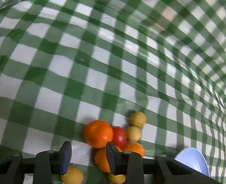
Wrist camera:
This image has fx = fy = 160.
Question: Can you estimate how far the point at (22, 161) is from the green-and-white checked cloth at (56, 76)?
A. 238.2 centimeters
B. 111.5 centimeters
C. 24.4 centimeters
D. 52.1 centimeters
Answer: C

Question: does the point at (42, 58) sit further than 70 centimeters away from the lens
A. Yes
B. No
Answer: B

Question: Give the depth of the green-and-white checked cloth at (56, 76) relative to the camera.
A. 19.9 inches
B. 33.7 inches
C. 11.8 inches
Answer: C

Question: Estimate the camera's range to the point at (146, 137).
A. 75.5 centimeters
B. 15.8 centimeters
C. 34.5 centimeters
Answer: C

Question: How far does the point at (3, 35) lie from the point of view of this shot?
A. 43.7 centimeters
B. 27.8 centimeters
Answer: B

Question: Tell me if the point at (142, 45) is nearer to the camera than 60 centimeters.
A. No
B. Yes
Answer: B

